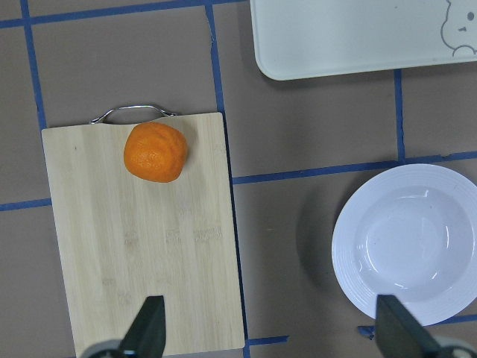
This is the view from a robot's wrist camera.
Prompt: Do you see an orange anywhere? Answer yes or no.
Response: yes

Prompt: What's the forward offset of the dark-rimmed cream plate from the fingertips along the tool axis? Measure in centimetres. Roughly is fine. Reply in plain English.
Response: I'd need a view that shows the dark-rimmed cream plate, and this one doesn't.

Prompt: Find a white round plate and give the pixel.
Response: column 408, row 240

